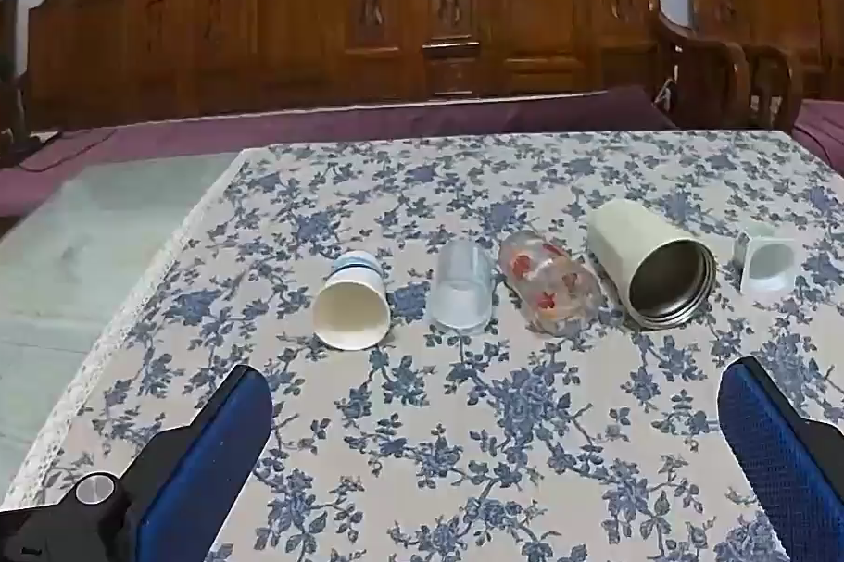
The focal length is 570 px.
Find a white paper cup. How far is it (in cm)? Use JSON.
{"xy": [352, 302], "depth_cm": 47.6}
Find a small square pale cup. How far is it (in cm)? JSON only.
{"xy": [767, 265], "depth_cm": 53.4}
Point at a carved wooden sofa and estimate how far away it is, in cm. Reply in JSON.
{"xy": [424, 15], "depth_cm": 151.3}
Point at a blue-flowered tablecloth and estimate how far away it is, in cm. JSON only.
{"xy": [498, 459], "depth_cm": 38.0}
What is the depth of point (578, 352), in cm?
48.2
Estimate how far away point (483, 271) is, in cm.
51.4
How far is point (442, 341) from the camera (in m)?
0.498
